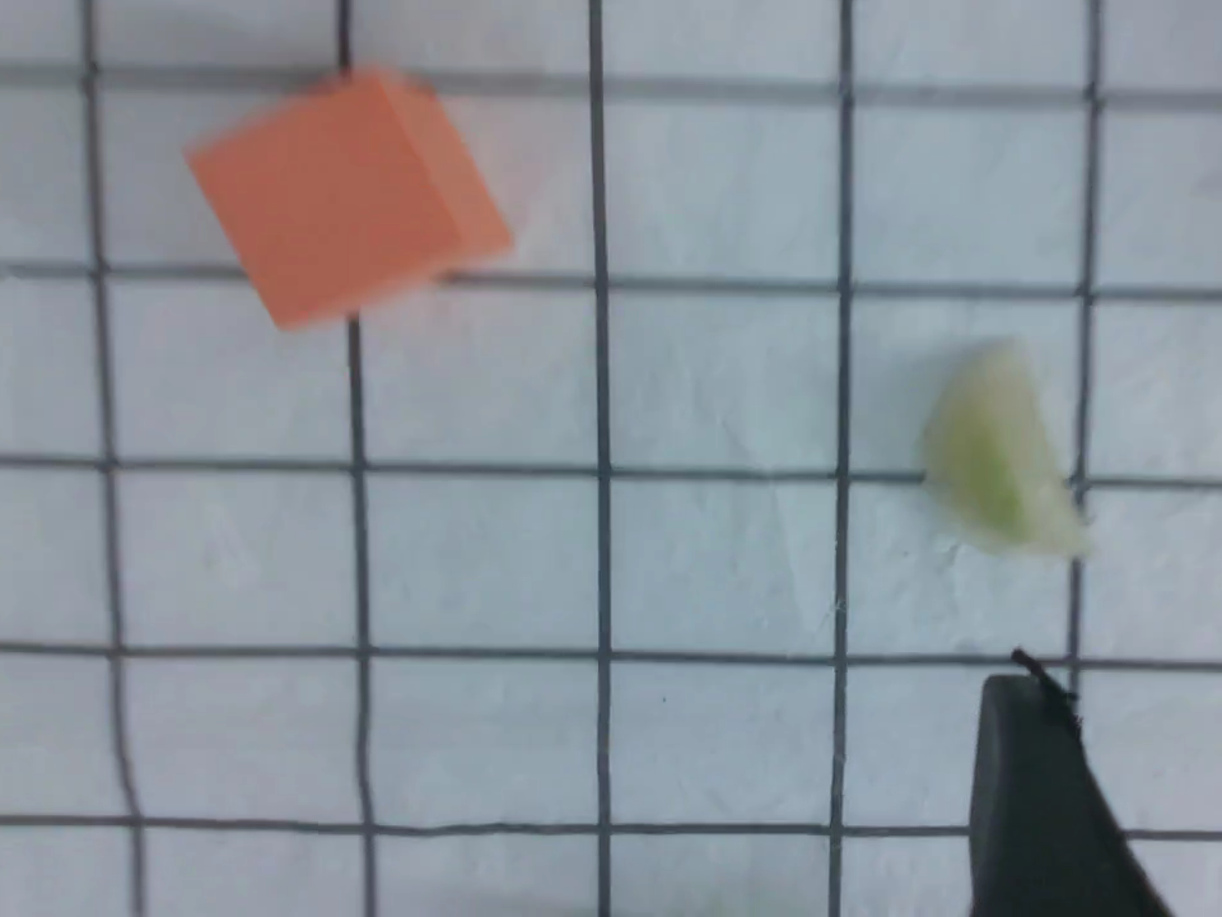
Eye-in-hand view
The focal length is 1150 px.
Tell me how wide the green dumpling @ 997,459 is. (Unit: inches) 1.1
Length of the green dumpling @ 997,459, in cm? 4.1
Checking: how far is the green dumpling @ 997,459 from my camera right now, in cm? 23.3
